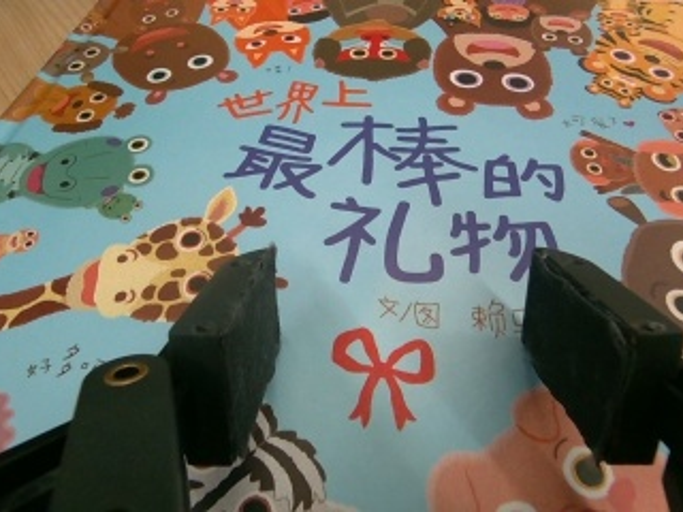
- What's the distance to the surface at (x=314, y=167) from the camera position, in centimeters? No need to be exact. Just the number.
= 14
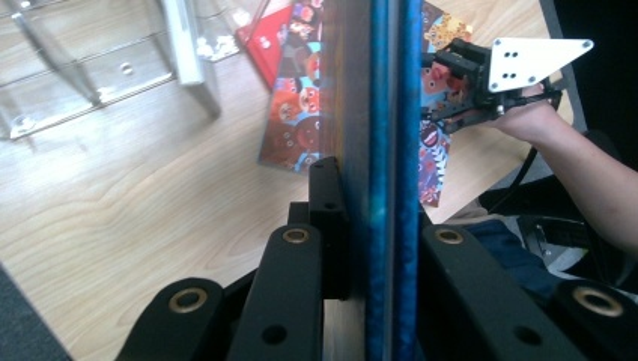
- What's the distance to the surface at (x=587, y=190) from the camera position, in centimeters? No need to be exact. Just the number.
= 41
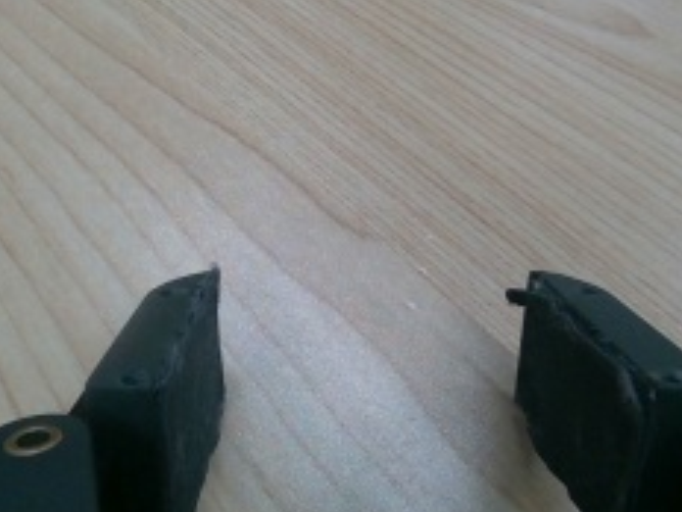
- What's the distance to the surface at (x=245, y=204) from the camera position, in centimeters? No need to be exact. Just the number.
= 13
